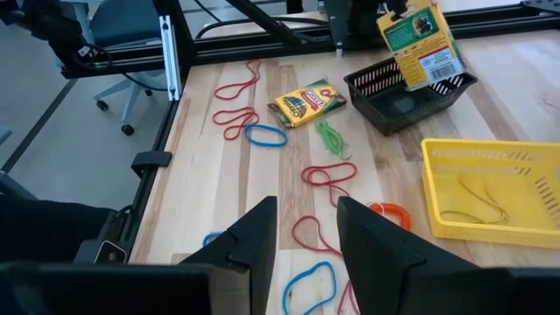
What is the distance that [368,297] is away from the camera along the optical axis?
77 millimetres

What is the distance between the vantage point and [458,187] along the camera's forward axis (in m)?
0.36

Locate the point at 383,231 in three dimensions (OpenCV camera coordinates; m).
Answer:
(0.027, 0.019, 0.075)

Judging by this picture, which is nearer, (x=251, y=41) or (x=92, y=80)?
(x=251, y=41)

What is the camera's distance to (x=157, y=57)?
0.61m

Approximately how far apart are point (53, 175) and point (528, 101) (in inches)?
81.67

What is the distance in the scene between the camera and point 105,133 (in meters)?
1.79

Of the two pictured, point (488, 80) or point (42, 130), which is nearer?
point (488, 80)

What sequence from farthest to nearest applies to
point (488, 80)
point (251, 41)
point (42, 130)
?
point (42, 130)
point (251, 41)
point (488, 80)

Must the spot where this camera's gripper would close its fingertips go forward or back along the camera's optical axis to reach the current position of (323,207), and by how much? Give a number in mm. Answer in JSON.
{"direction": "forward", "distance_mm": 254}

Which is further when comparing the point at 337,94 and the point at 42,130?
the point at 42,130

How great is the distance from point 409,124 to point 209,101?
0.34m

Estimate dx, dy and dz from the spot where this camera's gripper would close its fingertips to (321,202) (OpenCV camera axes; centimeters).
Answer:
(4.2, 3.8, 25.9)

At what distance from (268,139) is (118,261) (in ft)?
0.84

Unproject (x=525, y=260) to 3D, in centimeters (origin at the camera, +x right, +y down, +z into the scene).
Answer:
(26.0, 10.7, 29.9)

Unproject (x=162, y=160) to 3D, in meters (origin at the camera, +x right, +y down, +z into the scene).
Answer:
(-0.181, 0.002, 0.434)

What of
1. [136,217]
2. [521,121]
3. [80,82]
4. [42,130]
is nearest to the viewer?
[136,217]

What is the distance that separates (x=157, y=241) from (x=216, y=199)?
0.09m

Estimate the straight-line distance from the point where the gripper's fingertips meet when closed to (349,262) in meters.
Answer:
0.03

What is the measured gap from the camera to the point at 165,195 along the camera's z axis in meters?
0.40

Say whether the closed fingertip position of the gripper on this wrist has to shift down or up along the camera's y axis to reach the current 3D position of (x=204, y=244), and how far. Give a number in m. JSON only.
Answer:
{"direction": "down", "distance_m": 0.086}

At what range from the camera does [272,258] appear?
0.292ft

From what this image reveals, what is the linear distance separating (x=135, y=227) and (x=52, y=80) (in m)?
2.61

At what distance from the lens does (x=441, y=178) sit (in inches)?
14.51

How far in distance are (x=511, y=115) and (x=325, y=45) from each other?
0.34 m

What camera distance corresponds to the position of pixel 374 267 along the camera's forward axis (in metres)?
0.07

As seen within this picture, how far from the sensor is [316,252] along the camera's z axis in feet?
1.08
